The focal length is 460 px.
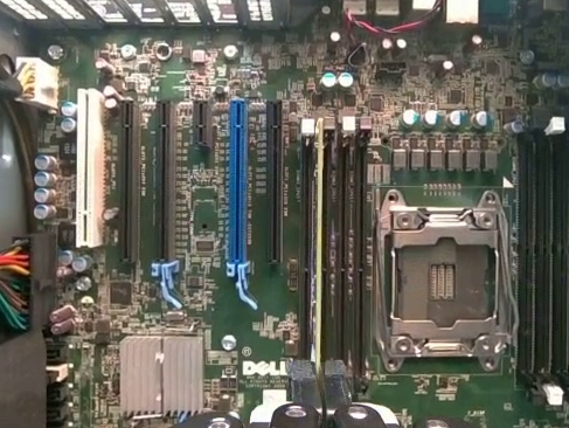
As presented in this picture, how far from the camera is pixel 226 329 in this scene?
0.873ft

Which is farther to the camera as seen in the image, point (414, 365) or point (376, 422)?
point (414, 365)

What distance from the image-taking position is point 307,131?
0.243m

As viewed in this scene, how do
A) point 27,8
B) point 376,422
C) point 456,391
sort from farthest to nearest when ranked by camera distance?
point 456,391 > point 27,8 > point 376,422

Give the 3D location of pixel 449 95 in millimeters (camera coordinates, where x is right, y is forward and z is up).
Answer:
(95, 260, 69)

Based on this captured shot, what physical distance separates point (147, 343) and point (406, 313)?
14.5 centimetres

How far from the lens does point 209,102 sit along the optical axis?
0.848ft

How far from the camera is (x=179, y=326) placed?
0.267 m

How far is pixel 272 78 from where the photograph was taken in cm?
26.2

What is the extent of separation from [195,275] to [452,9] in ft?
0.654

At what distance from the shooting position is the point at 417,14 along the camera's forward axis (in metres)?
0.239

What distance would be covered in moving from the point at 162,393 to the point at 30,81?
0.598ft

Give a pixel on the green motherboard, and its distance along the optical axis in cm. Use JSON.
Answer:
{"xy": [262, 368], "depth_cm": 26.7}

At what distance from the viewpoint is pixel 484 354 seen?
260mm

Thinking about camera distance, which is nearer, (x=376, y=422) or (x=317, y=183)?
(x=376, y=422)

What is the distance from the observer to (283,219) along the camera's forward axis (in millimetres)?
264

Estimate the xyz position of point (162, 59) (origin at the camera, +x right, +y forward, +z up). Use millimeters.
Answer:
(-70, 261, 89)
